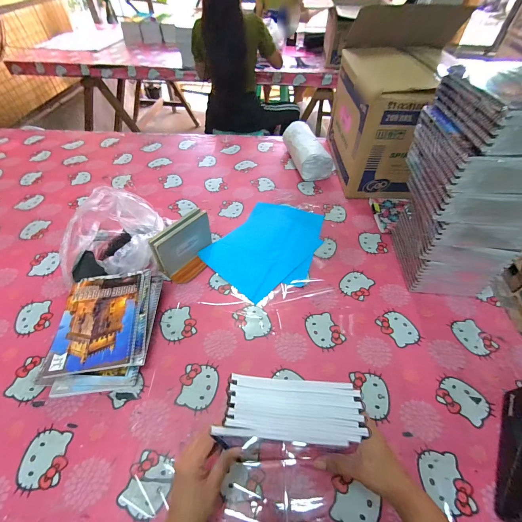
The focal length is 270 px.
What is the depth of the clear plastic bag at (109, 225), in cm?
67.7
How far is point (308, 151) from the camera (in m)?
0.91
